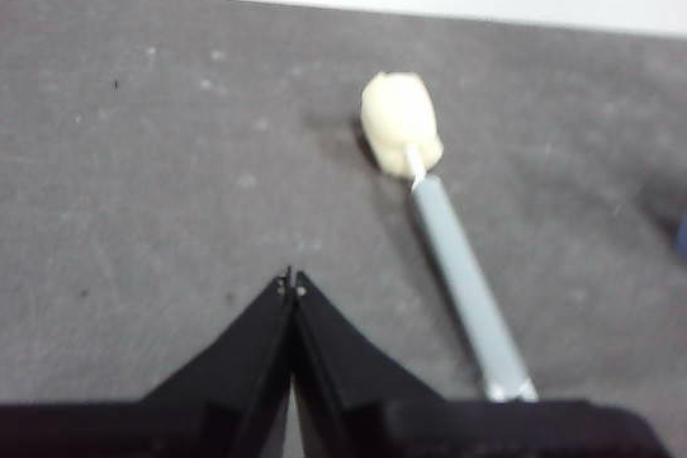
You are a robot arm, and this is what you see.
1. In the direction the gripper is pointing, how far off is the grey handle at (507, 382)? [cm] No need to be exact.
10
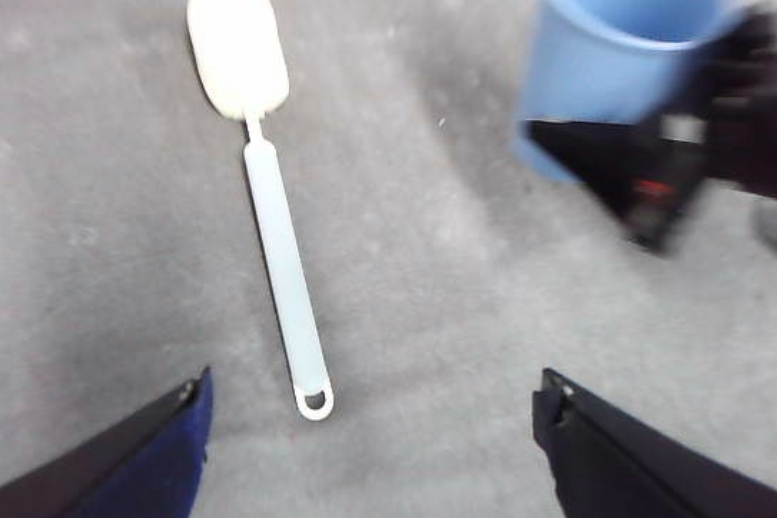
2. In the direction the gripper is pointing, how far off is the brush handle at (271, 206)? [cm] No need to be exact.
24
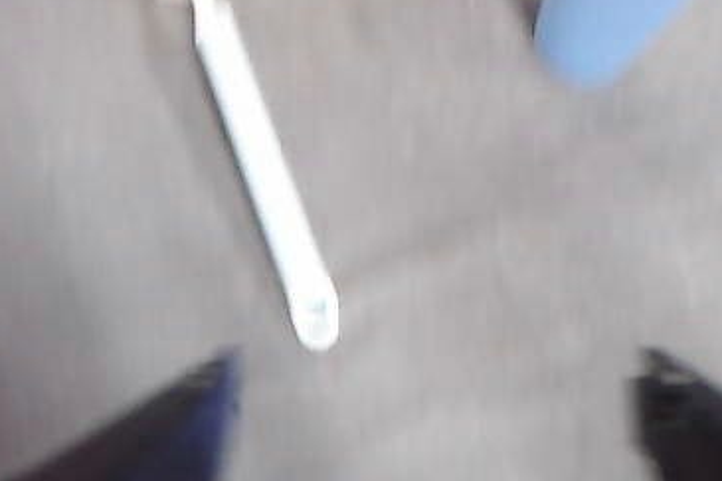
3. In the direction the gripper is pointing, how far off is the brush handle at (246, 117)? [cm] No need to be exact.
29
